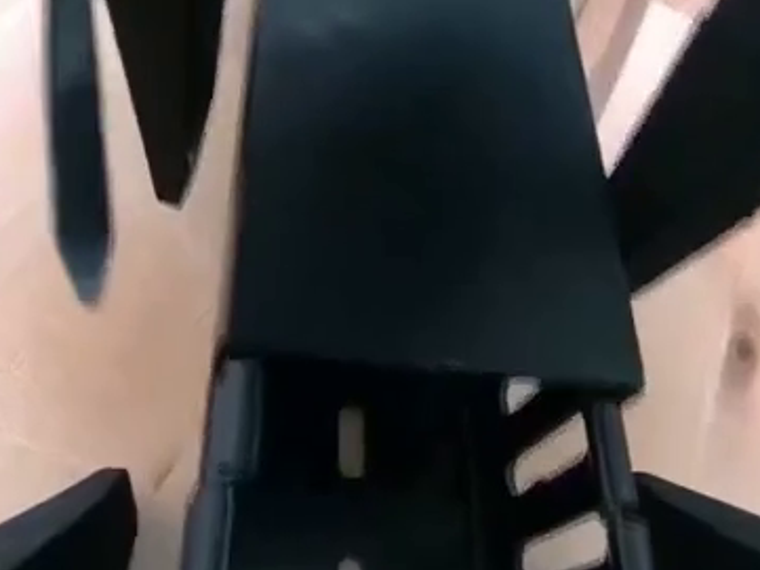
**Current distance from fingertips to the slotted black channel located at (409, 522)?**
6 mm

